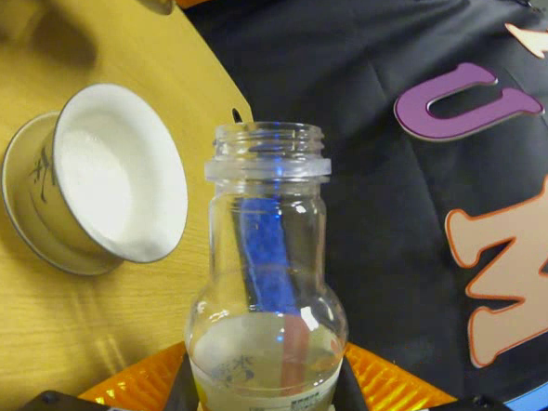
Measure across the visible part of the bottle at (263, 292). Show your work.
Physical span ≈ 4.9 cm
Opposite edges: (205, 285), (338, 302)
Span in pixels = √((338 - 205)² + (302 - 285)²) = 134 px
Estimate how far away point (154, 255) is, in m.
0.135
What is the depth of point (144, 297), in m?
0.208
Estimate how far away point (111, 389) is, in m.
0.084
